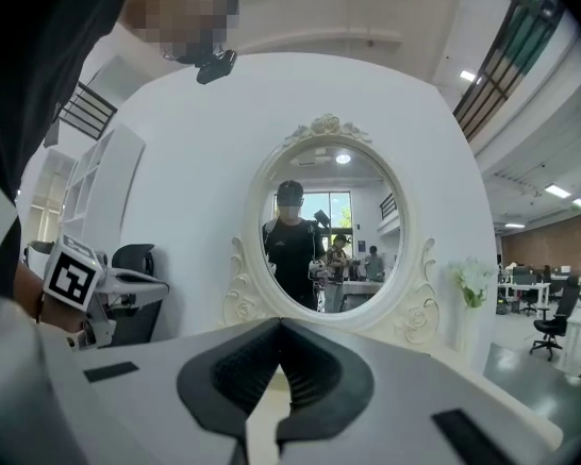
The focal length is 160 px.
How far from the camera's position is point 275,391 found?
30.2 cm

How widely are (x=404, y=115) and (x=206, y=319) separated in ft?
3.629

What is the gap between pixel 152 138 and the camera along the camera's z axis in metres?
0.828

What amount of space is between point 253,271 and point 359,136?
21.96 inches

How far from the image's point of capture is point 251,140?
59.9 cm

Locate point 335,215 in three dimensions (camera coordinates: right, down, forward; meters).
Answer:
(0.143, -0.054, 0.499)

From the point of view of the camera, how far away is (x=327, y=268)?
0.469 meters

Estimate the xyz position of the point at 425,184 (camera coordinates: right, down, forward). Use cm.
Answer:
(43.5, -15.9, 43.0)

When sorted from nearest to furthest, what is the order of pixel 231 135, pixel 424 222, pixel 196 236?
pixel 424 222
pixel 196 236
pixel 231 135

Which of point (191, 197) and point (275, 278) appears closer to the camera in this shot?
point (275, 278)

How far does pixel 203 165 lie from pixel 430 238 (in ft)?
2.880

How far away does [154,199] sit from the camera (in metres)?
0.675

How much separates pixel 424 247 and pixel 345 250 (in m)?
0.232

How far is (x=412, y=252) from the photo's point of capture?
0.390 meters

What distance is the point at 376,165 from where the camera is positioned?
49.5 centimetres

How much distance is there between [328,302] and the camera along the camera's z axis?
443 mm

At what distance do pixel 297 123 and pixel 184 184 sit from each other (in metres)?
0.552

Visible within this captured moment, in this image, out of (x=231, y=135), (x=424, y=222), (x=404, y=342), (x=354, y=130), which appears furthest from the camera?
(x=231, y=135)

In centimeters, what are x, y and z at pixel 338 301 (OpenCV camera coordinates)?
(14.5, 20.3, 44.1)

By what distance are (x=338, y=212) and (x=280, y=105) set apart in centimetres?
54.9

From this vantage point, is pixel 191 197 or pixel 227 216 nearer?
pixel 227 216

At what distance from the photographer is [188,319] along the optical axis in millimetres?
502

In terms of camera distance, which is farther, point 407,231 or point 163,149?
point 163,149
